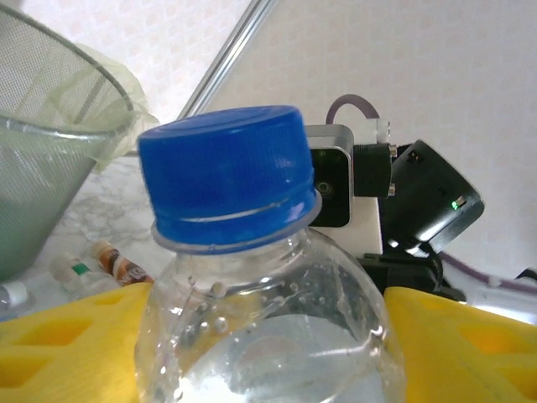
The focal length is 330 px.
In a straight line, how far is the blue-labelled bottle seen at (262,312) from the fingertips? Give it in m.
0.018 meters.
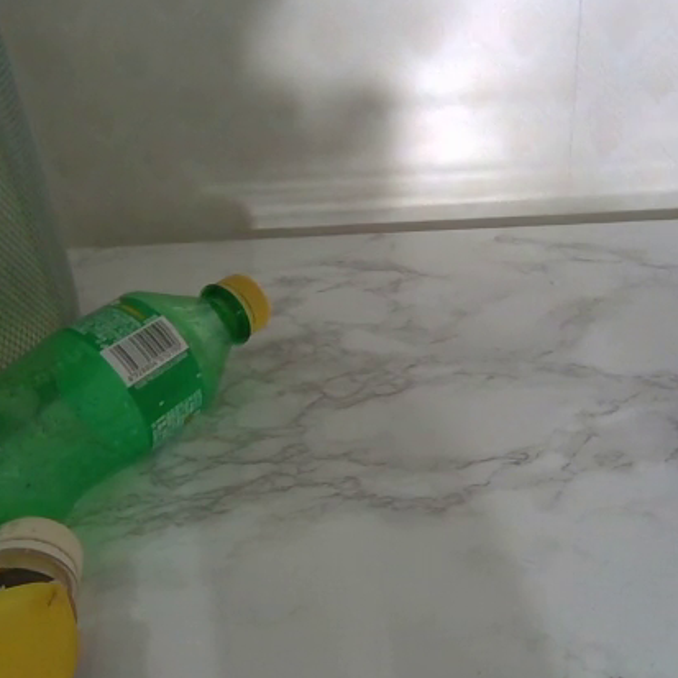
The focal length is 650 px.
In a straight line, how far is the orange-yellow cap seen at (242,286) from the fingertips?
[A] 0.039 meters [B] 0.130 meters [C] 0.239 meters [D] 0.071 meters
C
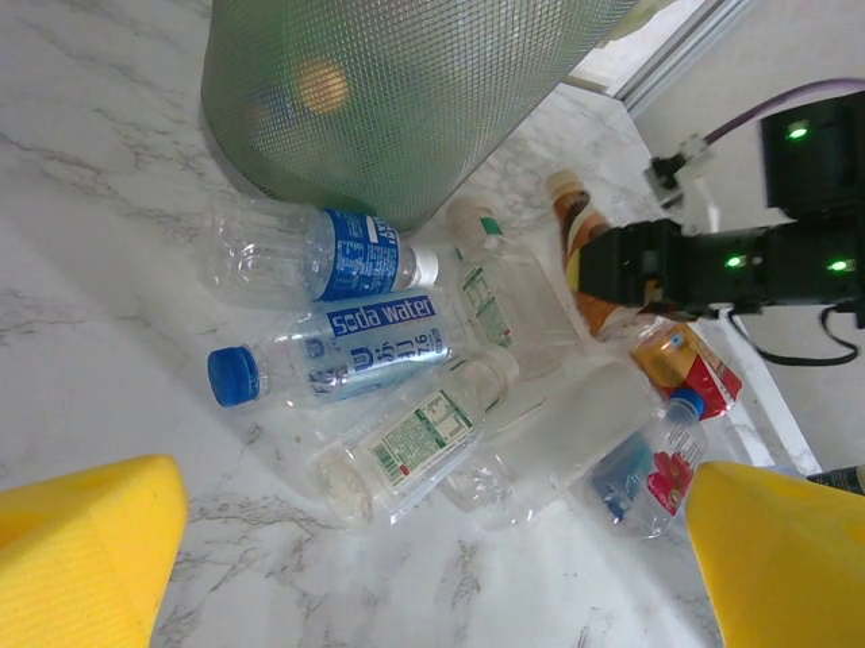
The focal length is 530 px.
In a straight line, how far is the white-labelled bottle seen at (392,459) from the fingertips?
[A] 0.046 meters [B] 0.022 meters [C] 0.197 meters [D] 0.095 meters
C
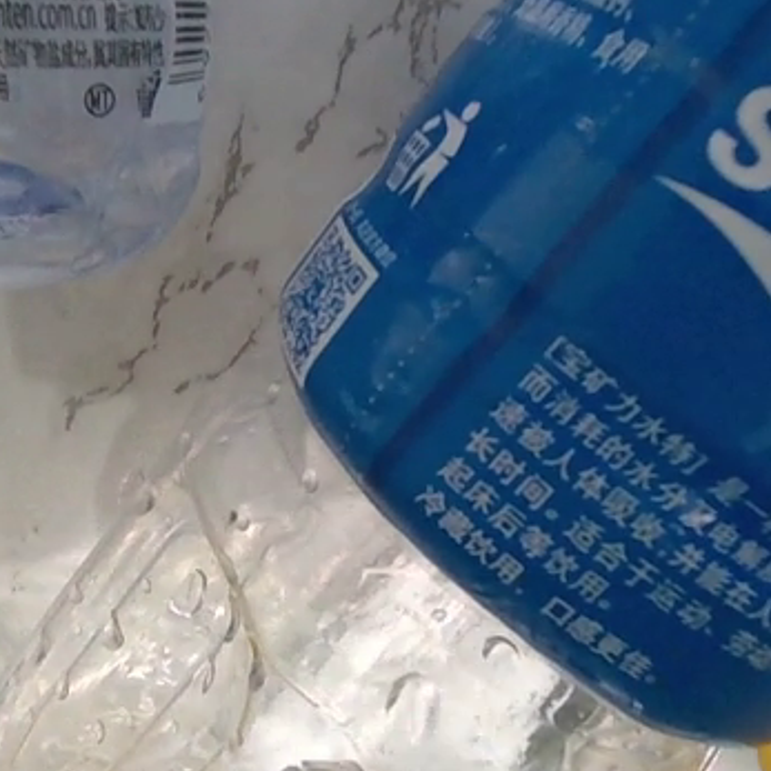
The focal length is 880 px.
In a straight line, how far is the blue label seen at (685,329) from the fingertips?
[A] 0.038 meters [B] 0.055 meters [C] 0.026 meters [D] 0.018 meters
B
